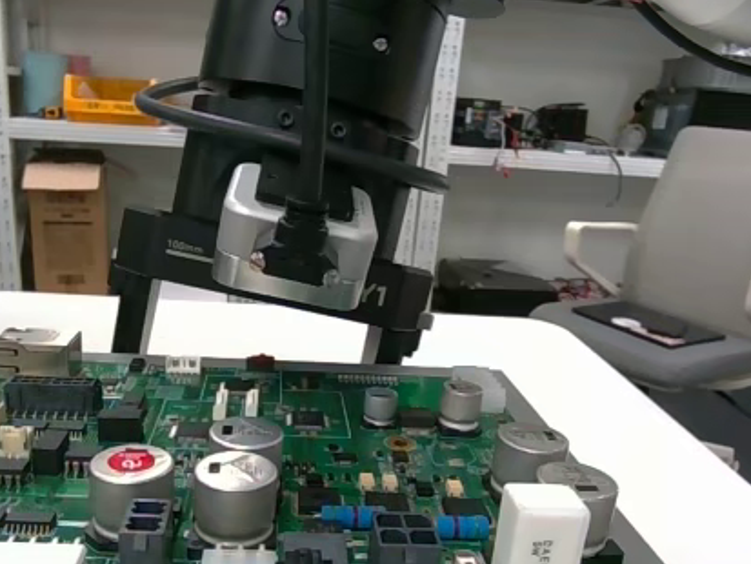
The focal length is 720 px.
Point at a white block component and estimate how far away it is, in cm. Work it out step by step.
Position in the image: (539, 543)
Endpoints: (495, 547), (578, 560)
Span in the image = √((578 - 495)² + (560 - 547)²) = 84 px
True span ≈ 1.5 cm
Distance = focal length · true span / span in the image = 720 · 1.5 / 84 = 12.9 cm
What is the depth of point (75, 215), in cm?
244.6
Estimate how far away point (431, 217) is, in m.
2.488
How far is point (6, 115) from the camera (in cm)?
227.2
